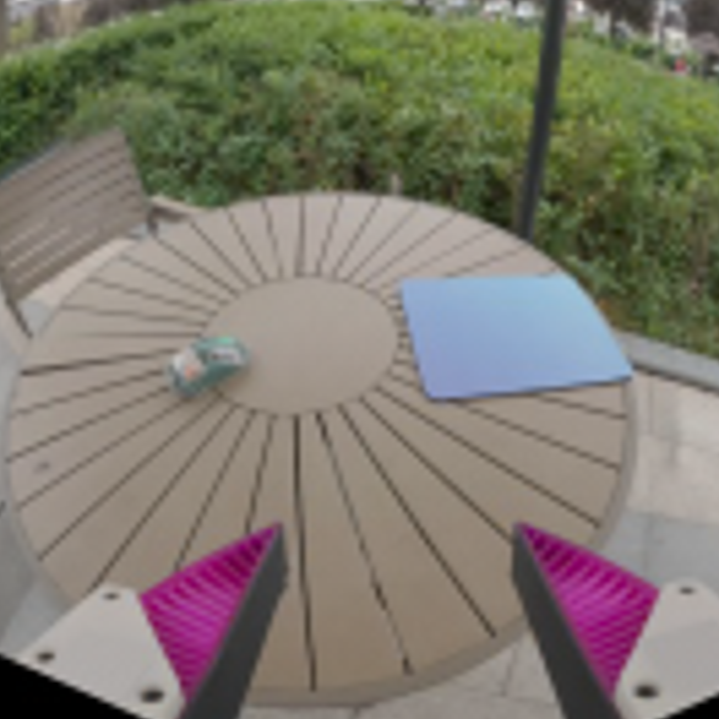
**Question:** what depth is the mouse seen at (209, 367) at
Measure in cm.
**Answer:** about 50.3 centimeters

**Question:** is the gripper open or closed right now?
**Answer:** it's open, with a wide gap between the fingers.

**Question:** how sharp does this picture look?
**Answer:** pretty blurry and low-res

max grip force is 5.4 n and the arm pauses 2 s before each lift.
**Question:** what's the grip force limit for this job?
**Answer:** the grip force limit is 5.4 n.

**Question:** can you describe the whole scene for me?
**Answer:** it's an outdoor spot with a round, slatted tabletop holding a small green item and a flat blue-purple sheet or pad. a slatted seat sits off to the left, and there's thick greenery and a dark pole behind the table. two magenta ribbed gripper fingers reach in from the bottom.

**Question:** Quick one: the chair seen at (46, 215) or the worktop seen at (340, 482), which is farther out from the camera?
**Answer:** the chair

